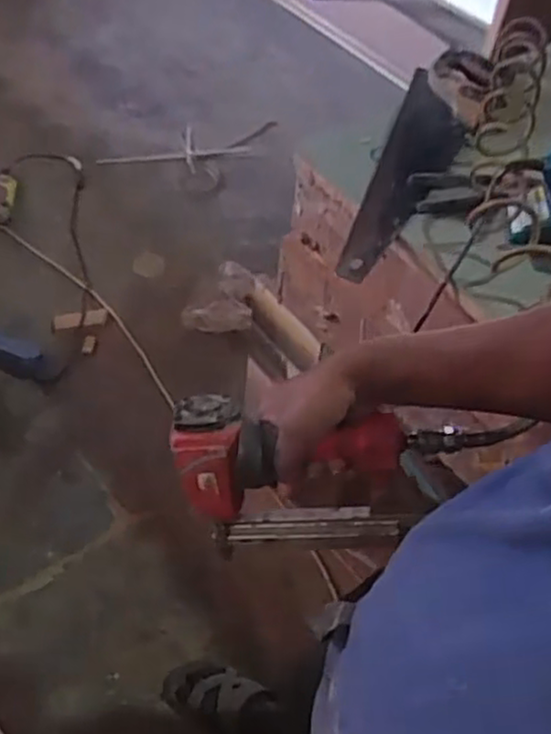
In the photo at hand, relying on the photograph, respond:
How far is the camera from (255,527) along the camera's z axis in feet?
2.248

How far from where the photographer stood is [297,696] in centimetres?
130.8

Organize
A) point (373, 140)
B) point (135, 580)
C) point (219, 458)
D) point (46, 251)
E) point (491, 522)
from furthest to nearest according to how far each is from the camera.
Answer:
1. point (46, 251)
2. point (135, 580)
3. point (373, 140)
4. point (219, 458)
5. point (491, 522)

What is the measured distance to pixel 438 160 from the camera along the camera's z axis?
41.35 inches

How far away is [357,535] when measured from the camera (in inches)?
26.72

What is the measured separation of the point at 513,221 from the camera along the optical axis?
93.4 centimetres

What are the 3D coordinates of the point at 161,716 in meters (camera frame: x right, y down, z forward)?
(-0.207, 0.638, 1.271)

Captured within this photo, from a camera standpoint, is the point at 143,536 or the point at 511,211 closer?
the point at 511,211

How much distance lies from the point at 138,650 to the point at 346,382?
103.9cm

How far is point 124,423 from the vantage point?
1821 mm

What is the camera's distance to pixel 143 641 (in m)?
1.418

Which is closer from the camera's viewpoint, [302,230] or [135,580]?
[302,230]

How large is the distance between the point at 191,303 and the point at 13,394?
1.786 feet

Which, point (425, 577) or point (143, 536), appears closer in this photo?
point (425, 577)

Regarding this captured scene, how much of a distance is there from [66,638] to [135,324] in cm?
85.2

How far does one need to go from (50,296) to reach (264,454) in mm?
1520

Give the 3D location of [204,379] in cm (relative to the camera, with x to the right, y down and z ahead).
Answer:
(-19.1, 3.4, 194.9)

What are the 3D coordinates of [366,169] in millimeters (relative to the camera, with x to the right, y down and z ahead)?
(126, -273, 1053)

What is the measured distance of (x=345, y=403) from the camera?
60.0 cm

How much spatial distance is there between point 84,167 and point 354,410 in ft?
6.177

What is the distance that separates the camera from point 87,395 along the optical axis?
182.2 cm

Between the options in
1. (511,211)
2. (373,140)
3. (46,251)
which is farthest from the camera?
(46,251)

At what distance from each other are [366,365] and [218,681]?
3.098ft
